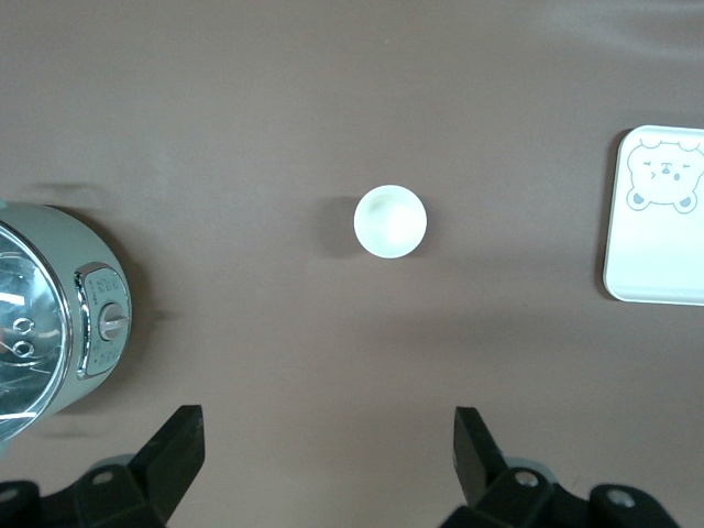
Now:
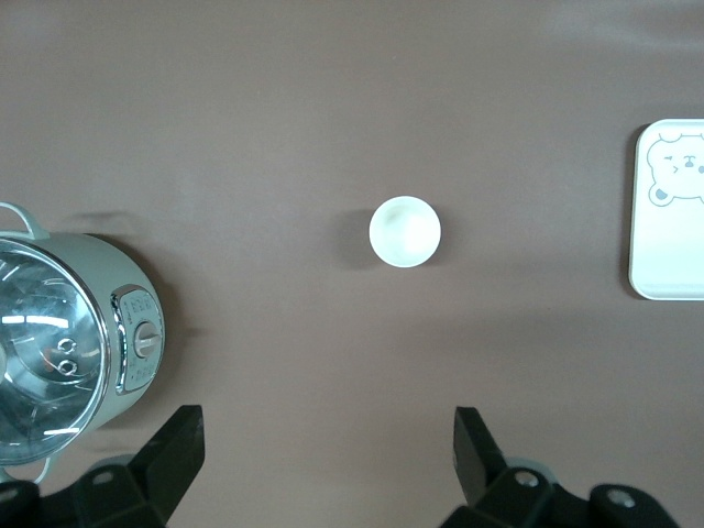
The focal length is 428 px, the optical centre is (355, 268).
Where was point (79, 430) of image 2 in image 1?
[36, 415]
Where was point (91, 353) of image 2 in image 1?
[49, 334]
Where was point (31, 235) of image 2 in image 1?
out of view
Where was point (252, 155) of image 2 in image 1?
[233, 132]
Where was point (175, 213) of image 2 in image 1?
[147, 189]
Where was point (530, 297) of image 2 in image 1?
[508, 293]
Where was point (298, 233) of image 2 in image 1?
[278, 217]
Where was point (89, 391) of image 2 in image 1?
[47, 374]
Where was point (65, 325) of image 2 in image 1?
[21, 302]
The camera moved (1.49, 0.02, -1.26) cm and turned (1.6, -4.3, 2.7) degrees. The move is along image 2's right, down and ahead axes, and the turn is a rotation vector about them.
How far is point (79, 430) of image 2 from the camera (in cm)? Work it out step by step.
Same point in image 1: (36, 415)
Lens distortion: small
Without the rotation = (36, 415) rotated by (-1.6, 4.3, -2.7) degrees = (88, 434)
Parallax in x = 88 − 79 = 9 px, too small to triangulate
Depth ≈ 43.9 cm
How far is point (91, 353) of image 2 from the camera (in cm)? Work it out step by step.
Same point in image 1: (49, 334)
Lens distortion: small
Without the rotation = (49, 334) rotated by (-1.6, 4.3, -2.7) degrees = (97, 356)
Parallax in x = 97 − 91 = 6 px, too small to triangulate
Depth ≈ 50.5 cm
